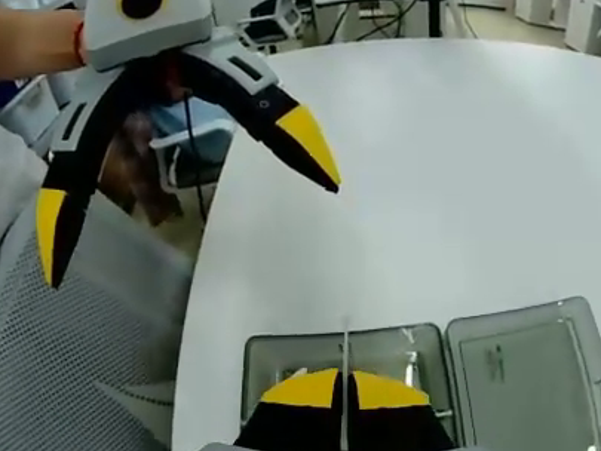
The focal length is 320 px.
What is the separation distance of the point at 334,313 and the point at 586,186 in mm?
312

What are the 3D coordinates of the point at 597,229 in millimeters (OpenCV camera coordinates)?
(289, 2, 206)

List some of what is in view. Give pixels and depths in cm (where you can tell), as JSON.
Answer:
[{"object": "thin clear divider", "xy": [345, 341]}, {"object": "box", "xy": [294, 356], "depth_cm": 18.5}, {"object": "mesh office chair", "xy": [61, 432]}]

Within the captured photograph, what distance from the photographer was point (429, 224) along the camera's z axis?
0.850 ft

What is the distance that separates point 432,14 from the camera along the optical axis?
68.0 centimetres

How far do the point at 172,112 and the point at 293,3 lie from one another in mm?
1814

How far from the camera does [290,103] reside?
163mm

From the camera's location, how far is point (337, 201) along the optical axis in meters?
0.301

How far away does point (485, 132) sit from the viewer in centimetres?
32.4

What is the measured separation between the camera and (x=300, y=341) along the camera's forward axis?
0.178 meters

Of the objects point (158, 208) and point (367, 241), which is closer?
point (367, 241)

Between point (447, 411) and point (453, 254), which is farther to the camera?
point (453, 254)

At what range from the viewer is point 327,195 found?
0.310 m

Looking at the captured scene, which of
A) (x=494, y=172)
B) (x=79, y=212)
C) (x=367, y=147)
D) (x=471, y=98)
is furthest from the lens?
(x=471, y=98)

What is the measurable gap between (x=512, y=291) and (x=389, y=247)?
0.110 m

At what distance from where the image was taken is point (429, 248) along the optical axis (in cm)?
24.4

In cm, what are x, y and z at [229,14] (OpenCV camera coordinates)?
(-93.2, -247.7, 304.3)

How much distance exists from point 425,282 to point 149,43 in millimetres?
254
